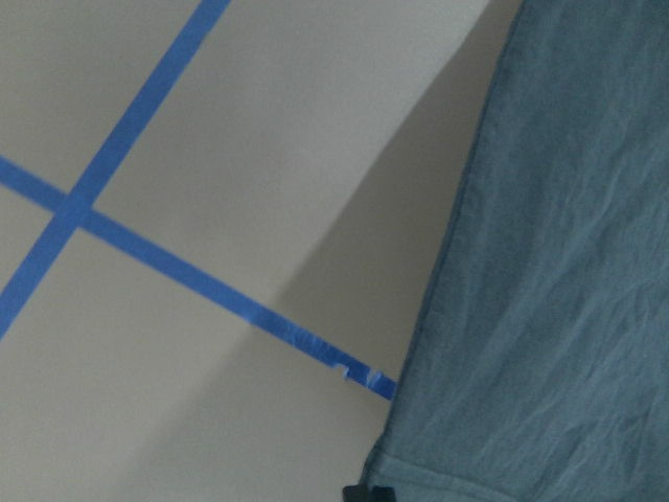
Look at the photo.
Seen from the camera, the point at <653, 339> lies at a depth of 265 mm.
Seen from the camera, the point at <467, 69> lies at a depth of 238 mm.
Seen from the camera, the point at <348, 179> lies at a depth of 229 mm.
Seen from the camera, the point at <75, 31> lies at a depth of 197 mm.
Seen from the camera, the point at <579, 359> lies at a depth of 248 mm.
